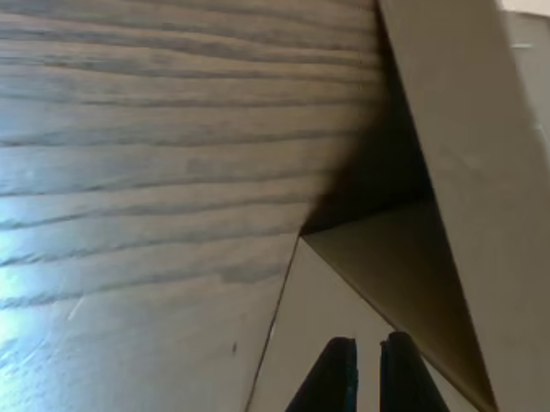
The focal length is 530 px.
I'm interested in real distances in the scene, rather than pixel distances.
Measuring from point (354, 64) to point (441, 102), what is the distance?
0.130ft

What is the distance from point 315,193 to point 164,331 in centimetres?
7.1

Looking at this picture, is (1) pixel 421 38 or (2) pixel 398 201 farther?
(2) pixel 398 201

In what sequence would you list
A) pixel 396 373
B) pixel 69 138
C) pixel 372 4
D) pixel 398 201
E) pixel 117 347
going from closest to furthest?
1. pixel 396 373
2. pixel 69 138
3. pixel 372 4
4. pixel 117 347
5. pixel 398 201

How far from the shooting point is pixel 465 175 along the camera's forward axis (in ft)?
0.457

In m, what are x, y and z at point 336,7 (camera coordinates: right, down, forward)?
(0.018, -0.059, 0.153)

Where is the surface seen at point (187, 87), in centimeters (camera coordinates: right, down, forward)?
(-2.2, -3.1, 14.0)

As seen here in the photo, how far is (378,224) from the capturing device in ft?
0.734

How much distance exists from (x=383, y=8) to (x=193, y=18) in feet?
0.188

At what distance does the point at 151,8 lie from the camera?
0.404ft

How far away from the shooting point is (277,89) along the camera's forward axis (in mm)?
158

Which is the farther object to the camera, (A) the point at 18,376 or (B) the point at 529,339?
(A) the point at 18,376

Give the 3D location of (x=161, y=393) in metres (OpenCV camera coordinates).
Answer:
(-0.041, 0.070, 0.214)

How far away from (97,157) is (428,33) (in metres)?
0.092

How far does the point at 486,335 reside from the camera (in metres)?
0.144

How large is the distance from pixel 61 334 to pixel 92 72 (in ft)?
0.265

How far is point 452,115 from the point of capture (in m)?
0.139

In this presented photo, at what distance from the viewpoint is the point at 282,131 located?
17.0cm

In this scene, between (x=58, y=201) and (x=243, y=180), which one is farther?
(x=243, y=180)

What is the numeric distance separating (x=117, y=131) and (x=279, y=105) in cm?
4.9

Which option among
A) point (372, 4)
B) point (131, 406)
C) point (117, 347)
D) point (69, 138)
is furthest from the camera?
point (131, 406)

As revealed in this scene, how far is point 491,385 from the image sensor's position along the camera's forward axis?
0.478 ft

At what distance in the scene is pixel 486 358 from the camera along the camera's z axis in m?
0.146
